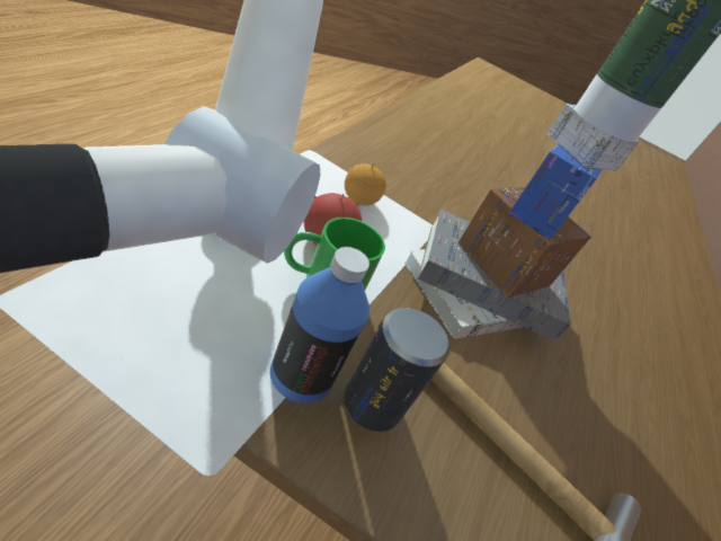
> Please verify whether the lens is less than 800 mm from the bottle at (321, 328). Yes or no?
yes
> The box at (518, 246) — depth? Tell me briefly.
594 mm or so.
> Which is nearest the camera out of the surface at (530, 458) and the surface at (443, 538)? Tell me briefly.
The surface at (443, 538), I think.
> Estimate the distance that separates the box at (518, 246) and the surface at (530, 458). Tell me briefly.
The distance is about 249 mm.
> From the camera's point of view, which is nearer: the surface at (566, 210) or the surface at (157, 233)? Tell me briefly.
I'd say the surface at (157, 233).
